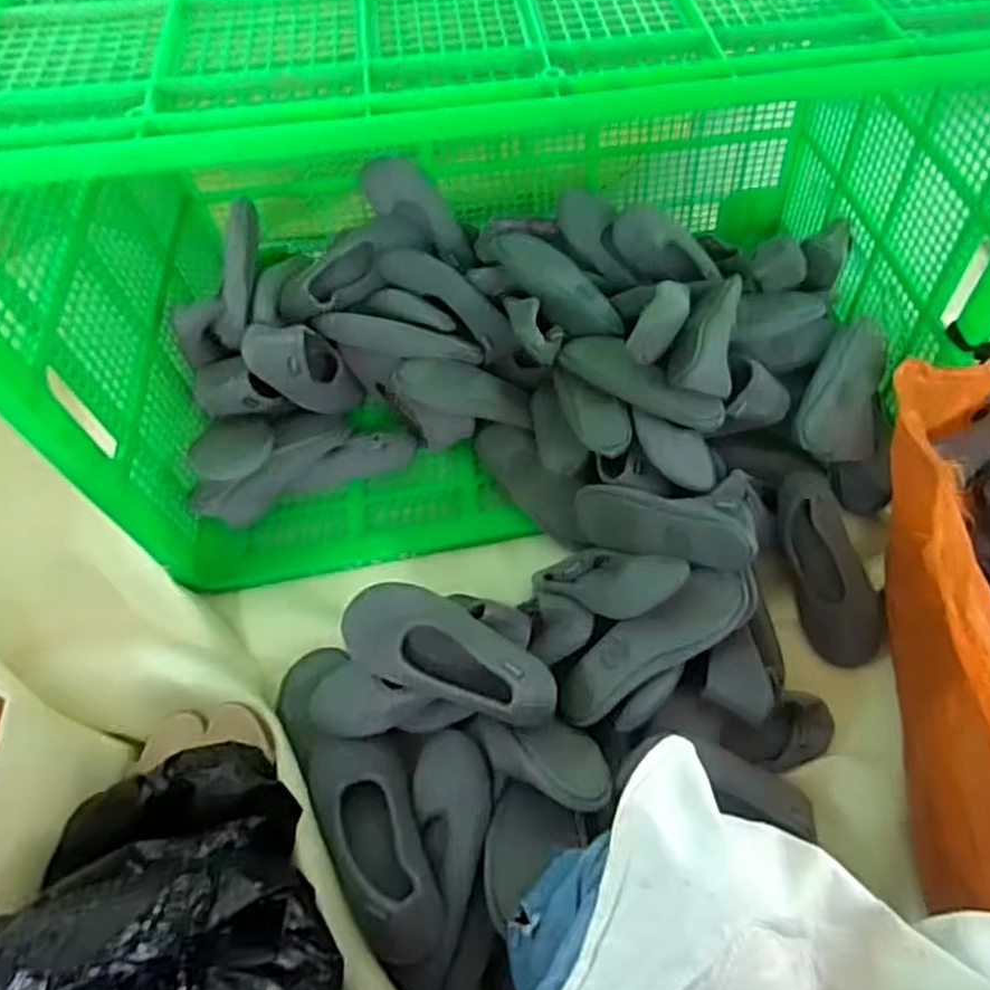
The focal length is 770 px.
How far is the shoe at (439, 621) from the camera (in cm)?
81.7
